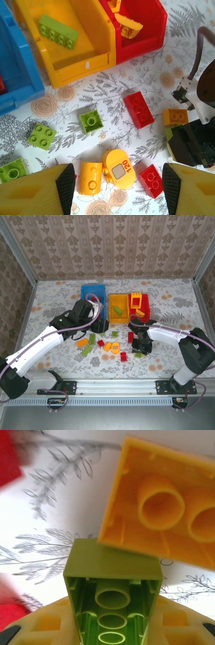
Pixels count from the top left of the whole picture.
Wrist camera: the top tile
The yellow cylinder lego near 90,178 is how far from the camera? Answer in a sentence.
I'd say 259 millimeters.
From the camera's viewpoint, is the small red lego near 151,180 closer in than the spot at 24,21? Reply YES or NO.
NO.
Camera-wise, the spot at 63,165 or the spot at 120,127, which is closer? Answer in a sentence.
The spot at 63,165 is in front.
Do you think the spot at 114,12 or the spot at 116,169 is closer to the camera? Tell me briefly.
Closer: the spot at 116,169
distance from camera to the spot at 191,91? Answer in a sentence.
It's about 252 millimeters away.
